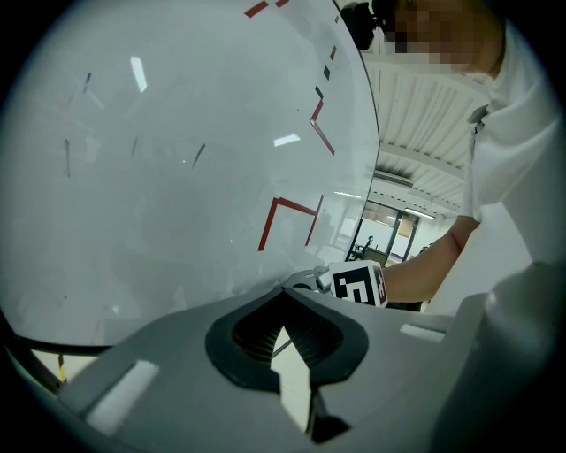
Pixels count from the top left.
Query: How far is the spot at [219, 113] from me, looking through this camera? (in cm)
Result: Roughly 9.5 cm.
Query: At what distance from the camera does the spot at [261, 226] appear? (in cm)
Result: Around 18.3 cm.
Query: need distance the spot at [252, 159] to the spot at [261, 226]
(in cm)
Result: Estimated: 8.8 cm.
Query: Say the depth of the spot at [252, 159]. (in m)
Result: Depth: 0.139 m.
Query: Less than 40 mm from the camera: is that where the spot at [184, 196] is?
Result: No.
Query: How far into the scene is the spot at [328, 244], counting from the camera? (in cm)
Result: Looks like 43.8 cm.
